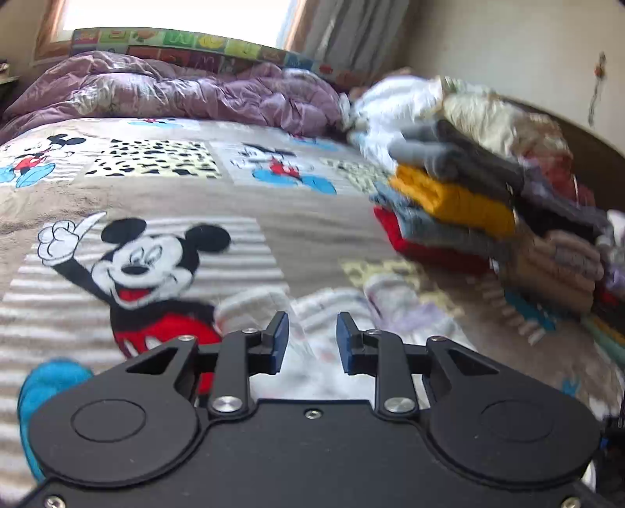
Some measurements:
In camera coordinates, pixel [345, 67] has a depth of 1.503 metres.
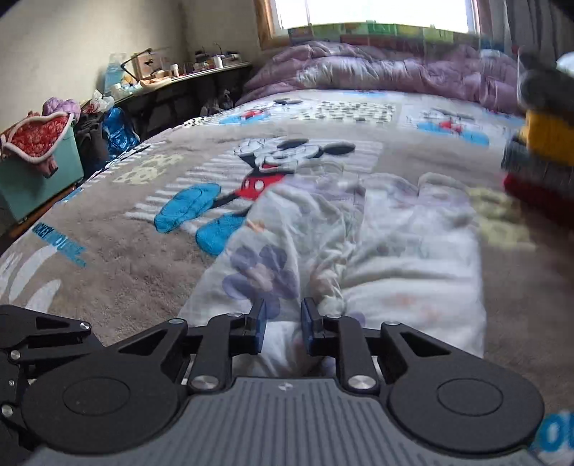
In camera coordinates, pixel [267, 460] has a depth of 0.036 metres.
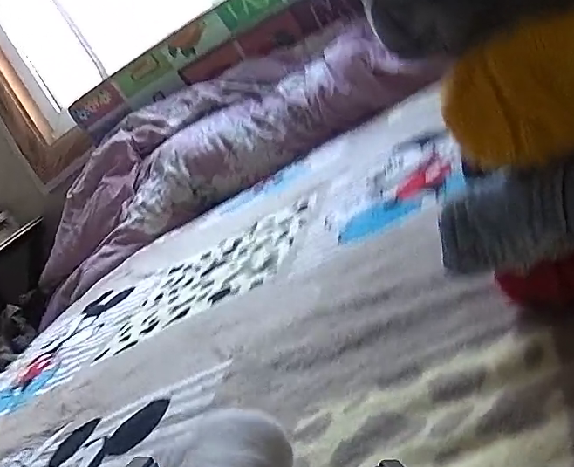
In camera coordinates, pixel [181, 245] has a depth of 1.138 metres.
